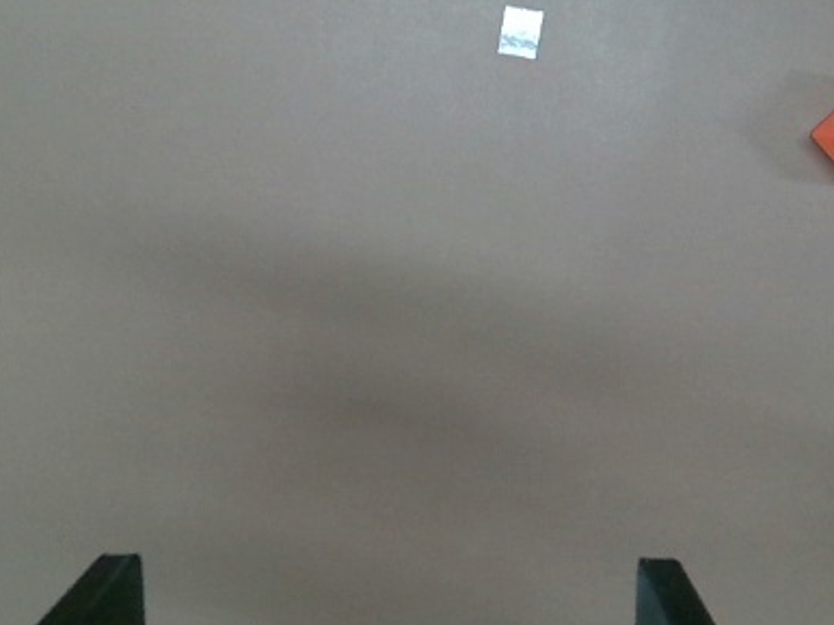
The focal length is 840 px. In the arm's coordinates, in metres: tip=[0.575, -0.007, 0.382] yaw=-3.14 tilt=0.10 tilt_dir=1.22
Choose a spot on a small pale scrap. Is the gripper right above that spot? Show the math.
Small pale scrap: at (521, 24)
Spot straight below the gripper: (450, 246)
Error right in the image ≈ 0.047 m
Error up in the image ≈ 0.139 m
Image right, in the arm's axes = (cos(yaw), sin(yaw)) = (cos(-3.14), sin(-3.14)) = (-1.000, -0.002)
Image up, in the arm's axes = (-sin(yaw), cos(yaw)) = (0.002, -1.000)
Move = error right × image right + error up × image up = 0.047 × (-1.000, -0.002) + 0.139 × (0.002, -1.000) = (-0.047, -0.139) m
Target = tip + move = (0.575, -0.007) + (-0.047, -0.139) = (0.528, -0.146) m
Distance to move = √((-0.047)² + (-0.139)²) = 0.147 m
Lined up (within 0.02 m)? 0.147 ≥ 0.02, so no
